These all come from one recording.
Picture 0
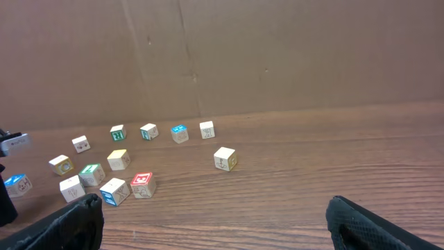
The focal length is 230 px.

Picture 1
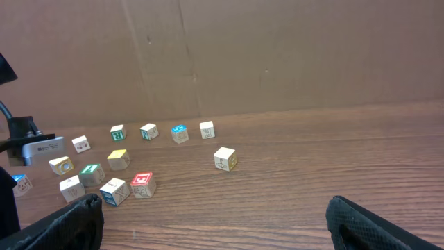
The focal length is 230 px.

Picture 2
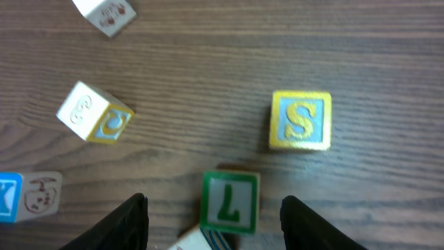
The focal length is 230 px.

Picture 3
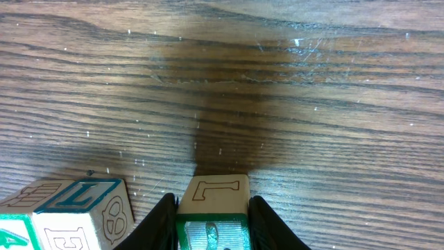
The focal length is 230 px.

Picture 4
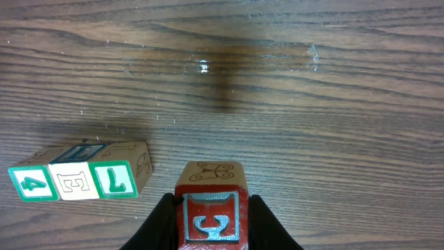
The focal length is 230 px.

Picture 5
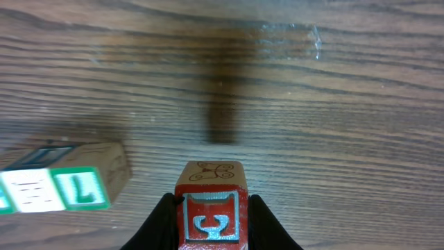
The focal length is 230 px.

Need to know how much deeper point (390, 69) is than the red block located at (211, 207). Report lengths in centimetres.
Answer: 4.1
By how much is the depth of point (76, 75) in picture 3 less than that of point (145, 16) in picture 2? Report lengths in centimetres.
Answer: 7.5
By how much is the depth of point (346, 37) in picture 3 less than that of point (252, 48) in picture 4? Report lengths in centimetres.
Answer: 5.5
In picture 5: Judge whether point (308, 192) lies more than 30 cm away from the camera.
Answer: No.
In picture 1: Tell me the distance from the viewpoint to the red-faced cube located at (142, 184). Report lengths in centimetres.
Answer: 36.4
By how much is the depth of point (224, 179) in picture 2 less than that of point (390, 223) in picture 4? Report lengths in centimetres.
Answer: 6.6
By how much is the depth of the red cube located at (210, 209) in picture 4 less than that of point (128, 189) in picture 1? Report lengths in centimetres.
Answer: 30.0
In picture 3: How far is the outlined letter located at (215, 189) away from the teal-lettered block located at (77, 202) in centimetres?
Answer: 6.7
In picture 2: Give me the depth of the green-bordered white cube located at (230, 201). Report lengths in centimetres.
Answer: 11.7
